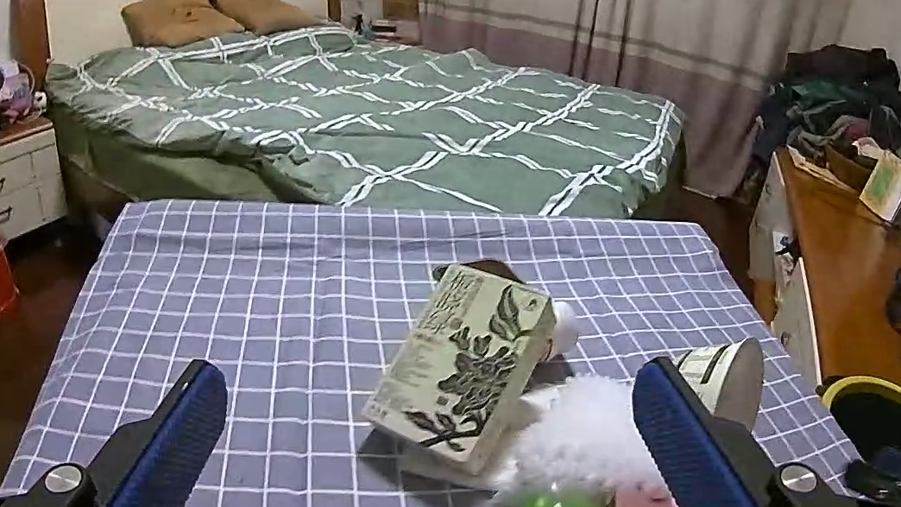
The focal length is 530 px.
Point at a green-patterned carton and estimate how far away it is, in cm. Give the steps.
Position in the image: (463, 378)
Opposite edges: (407, 335), (522, 394)
Apparent size = √((522 - 407)² + (394 - 335)²) = 129 px
Real size ≈ 7.9 cm
Depth = focal length · real size / apparent size = 530 · 7.9 / 129 = 32.5 cm
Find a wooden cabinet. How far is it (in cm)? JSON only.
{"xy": [850, 277], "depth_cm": 91.6}
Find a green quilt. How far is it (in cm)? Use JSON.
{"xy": [377, 113], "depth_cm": 153.3}
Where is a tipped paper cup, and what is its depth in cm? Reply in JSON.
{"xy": [725, 373], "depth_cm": 26.6}
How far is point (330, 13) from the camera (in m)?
3.022
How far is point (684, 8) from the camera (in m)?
2.572
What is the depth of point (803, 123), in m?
1.818
